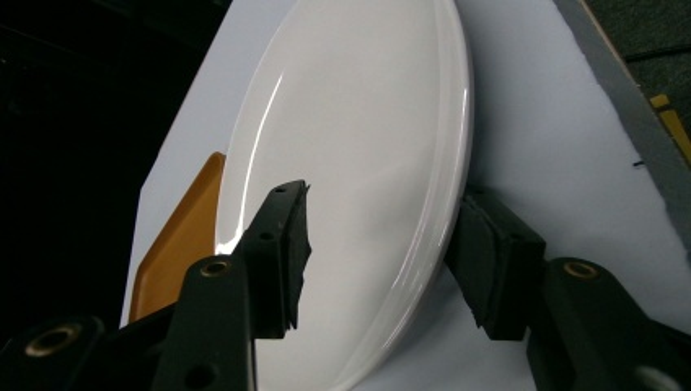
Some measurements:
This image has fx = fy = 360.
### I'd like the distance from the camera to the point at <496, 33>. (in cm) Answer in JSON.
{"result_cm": 11.4}

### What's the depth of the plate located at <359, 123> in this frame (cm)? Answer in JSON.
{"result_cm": 15.1}

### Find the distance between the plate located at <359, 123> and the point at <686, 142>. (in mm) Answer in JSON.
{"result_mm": 697}

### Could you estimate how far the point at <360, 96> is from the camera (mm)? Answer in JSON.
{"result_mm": 153}

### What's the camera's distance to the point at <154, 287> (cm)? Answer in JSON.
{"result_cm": 45.4}

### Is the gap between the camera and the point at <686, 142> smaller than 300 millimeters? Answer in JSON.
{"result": false}

